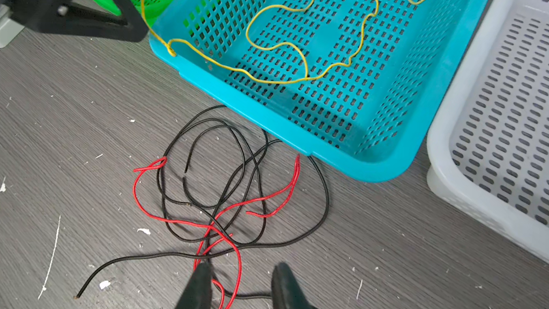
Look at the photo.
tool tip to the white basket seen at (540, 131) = 0.361 m
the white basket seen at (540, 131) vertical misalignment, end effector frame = 0.049 m down
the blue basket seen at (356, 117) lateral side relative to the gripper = right
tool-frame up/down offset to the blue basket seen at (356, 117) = 0.051 m down
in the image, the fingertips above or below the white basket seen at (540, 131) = below
